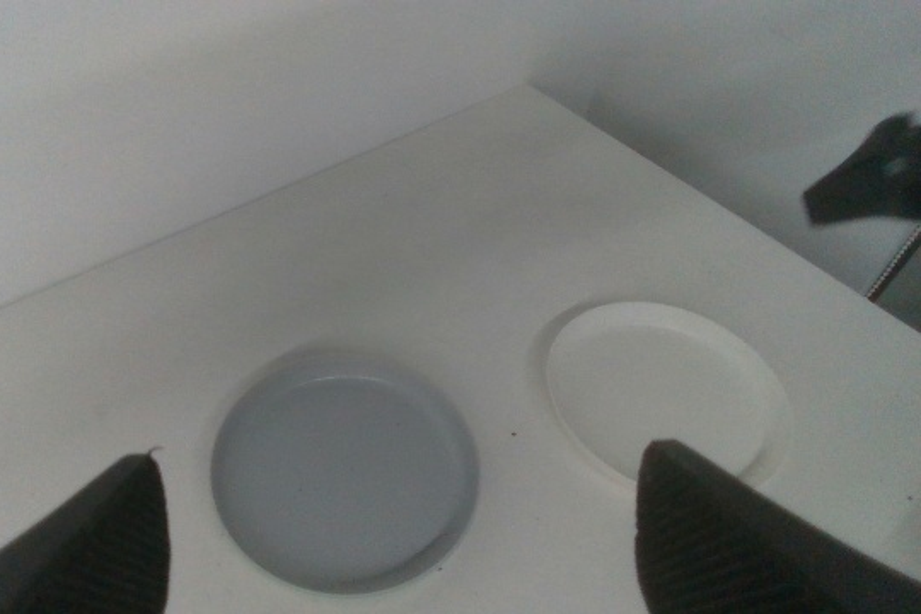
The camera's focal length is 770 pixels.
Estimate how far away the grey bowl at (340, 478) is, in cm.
56.6
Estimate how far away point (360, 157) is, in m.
0.806
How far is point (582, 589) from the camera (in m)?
0.503
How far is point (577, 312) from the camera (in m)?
0.669
